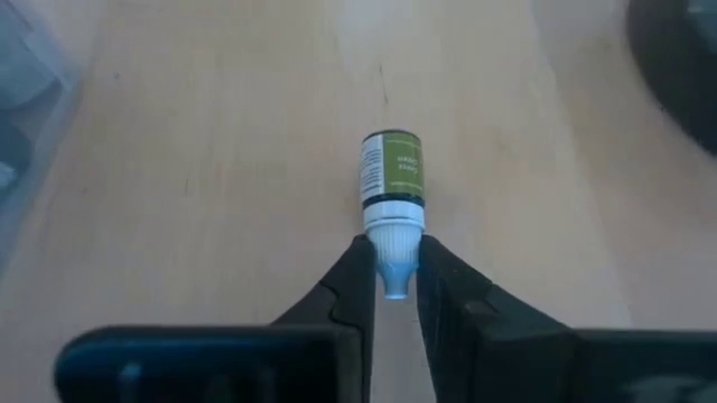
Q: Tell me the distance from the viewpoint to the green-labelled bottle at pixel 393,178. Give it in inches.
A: 4.0 inches
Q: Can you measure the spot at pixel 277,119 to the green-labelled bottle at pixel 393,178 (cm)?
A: 5.7 centimetres
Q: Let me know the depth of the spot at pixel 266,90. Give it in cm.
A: 13.9 centimetres
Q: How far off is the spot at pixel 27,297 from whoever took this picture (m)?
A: 0.104 metres
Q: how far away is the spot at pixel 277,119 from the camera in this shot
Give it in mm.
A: 134 millimetres
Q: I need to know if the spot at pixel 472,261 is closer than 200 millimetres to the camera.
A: yes
